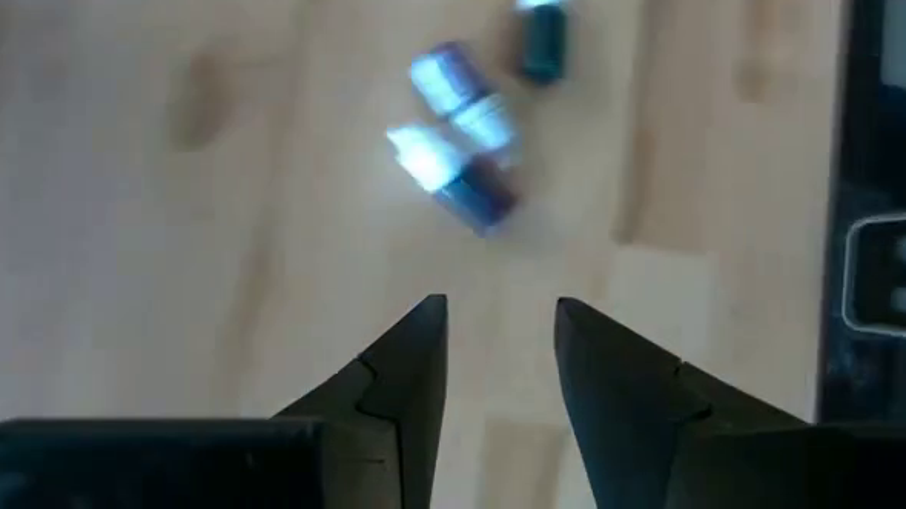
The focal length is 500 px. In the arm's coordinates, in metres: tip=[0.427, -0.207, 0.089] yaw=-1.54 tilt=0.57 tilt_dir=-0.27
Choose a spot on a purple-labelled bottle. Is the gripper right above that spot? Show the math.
Purple-labelled bottle: at (462, 99)
Spot straight below the gripper: (455, 327)
Error right in the picture: about -0.002 m
Error up in the picture: about 0.077 m
Picture right, in the arm's axes = (cos(yaw), sin(yaw)) = (cos(-1.54), sin(-1.54)) = (0.031, -1.000)
Picture up, in the arm's axes = (-sin(yaw), cos(yaw)) = (1.000, 0.031)
Move = error right * picture right + error up * picture up = -0.002 * (0.031, -1.000) + 0.077 * (1.000, 0.031) = (0.077, 0.004) m
Goal = tip + move = (0.427, -0.207) + (0.077, 0.004) = (0.504, -0.203) m
Length of the move = sqrt(0.077^2 + 0.004^2) = 0.077 m
Lined up (within 0.02 m)? 0.077 >= 0.02, so no
